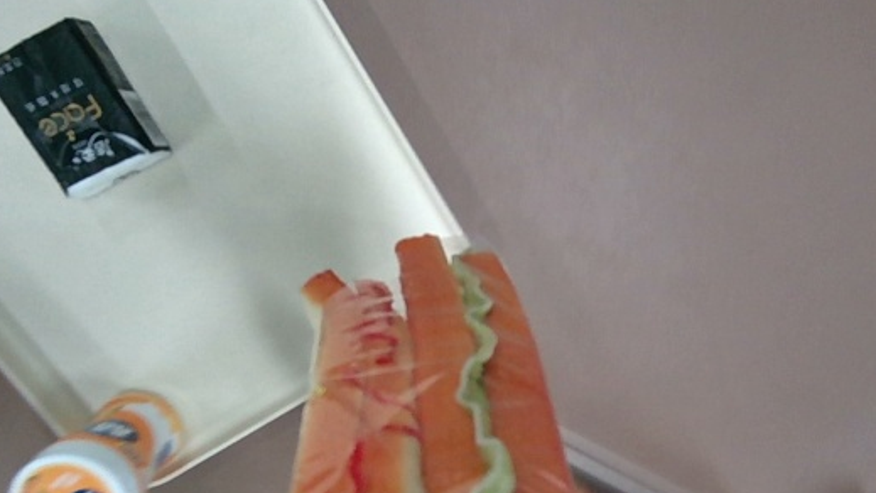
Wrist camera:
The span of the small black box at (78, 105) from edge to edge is fifty-six millimetres.
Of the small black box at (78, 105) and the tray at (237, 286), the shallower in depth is the small black box.
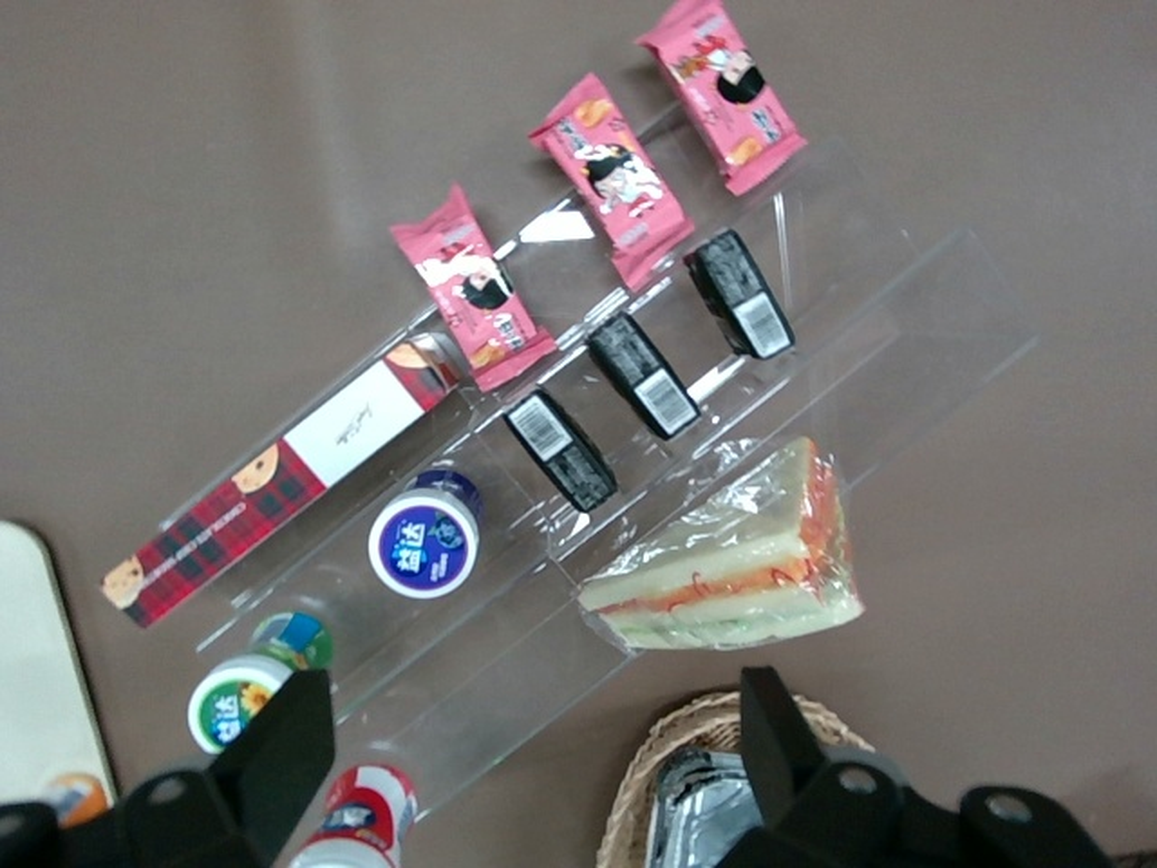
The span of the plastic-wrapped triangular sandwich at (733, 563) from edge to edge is seventy-seven millimetres.
